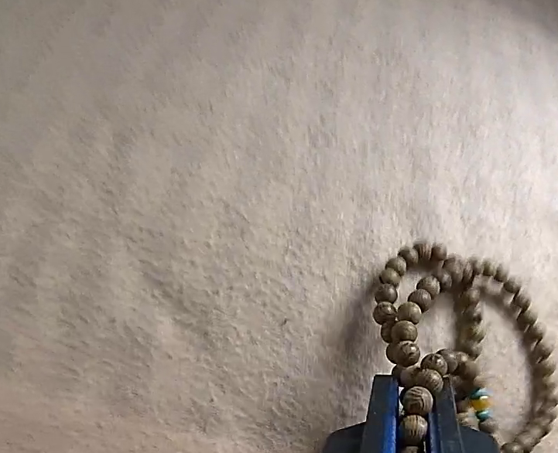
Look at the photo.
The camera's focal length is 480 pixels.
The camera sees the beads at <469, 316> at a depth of 14.5 centimetres.
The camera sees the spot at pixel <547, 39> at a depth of 24.9 centimetres.
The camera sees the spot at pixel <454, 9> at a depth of 23.9 centimetres.
